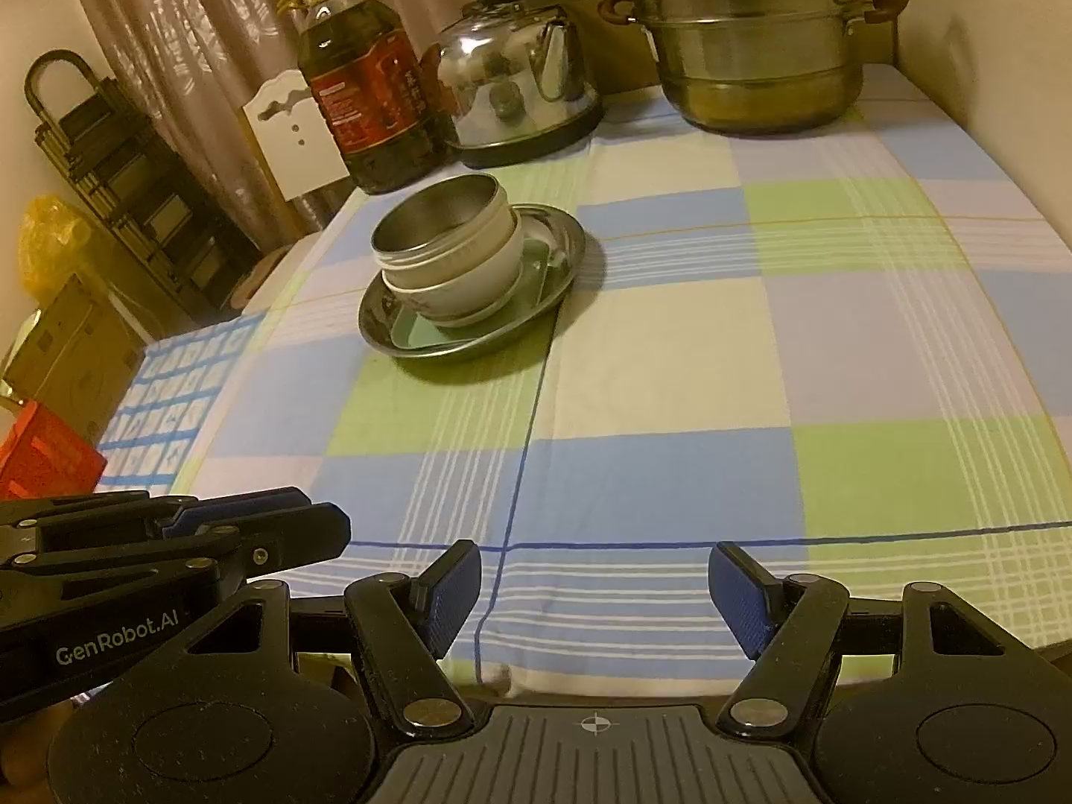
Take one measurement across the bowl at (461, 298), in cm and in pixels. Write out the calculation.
Real size ≈ 9.9 cm
Edges: (408, 304), (521, 257)
Apparent size = √((521 - 408)² + (304 - 257)²) = 122 px
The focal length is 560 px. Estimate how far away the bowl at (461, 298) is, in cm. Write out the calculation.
Distance from the camera = focal length × real size / apparent size = 560 × 9.9 / 122 = 45.4 cm
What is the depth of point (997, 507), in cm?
24.4
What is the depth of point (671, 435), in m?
0.340
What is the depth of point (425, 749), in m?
0.050
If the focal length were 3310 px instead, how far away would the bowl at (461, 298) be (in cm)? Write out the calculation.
Distance from the camera = focal length × real size / apparent size = 3310 × 9.9 / 122 = 268.6 cm
